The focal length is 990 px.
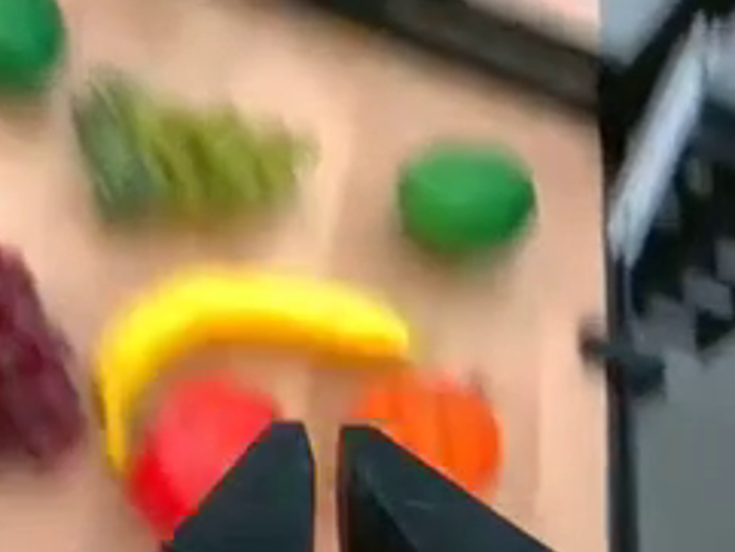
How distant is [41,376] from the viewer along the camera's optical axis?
0.434 m

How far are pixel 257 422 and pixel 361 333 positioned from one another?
118 mm

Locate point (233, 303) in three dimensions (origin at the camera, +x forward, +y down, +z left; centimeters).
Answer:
(51.1, 1.4, 7.1)

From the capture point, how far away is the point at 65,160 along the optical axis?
553 millimetres

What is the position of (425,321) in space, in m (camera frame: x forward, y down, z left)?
(0.597, 0.027, -0.032)

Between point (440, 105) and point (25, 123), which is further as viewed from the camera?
point (440, 105)

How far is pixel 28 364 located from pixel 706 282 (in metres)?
0.610

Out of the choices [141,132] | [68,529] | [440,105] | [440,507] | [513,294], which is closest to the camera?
[440,507]

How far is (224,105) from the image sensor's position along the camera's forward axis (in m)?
0.557

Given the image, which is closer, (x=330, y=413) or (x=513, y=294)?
(x=330, y=413)

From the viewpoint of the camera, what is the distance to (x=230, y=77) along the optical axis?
64.1 centimetres

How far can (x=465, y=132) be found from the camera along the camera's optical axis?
2.314ft

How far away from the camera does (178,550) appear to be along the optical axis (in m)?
0.071

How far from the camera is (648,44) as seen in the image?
71.4cm

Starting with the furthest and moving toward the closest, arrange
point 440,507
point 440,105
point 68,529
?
point 440,105 > point 68,529 > point 440,507

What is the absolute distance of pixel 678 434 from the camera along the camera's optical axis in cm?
189.6

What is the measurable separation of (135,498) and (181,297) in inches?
4.42

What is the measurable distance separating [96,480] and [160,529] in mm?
50

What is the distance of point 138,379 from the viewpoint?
482 millimetres

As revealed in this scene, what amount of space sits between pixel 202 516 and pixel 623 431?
22.31 inches

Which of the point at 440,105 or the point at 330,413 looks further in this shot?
the point at 440,105

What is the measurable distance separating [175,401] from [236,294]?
94mm

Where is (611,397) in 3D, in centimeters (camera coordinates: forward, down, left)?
(62.7, 7.5, -14.6)
